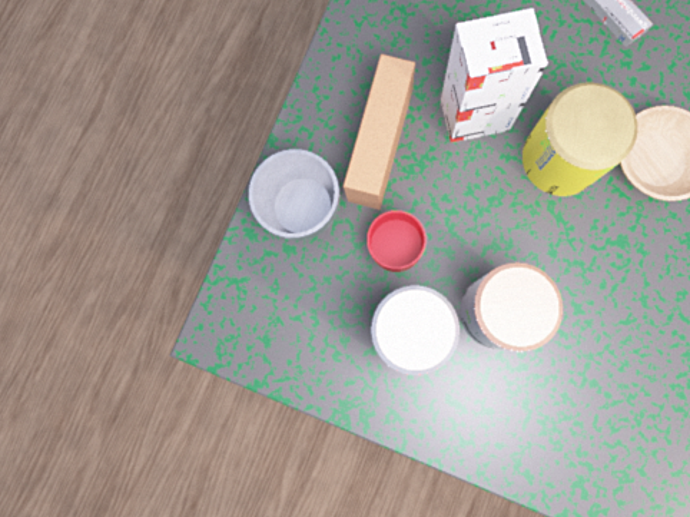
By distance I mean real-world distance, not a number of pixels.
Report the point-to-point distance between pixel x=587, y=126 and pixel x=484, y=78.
104 millimeters
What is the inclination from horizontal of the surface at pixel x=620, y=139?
0°
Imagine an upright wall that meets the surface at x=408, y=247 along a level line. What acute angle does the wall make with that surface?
90°
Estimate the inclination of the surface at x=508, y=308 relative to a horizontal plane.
0°
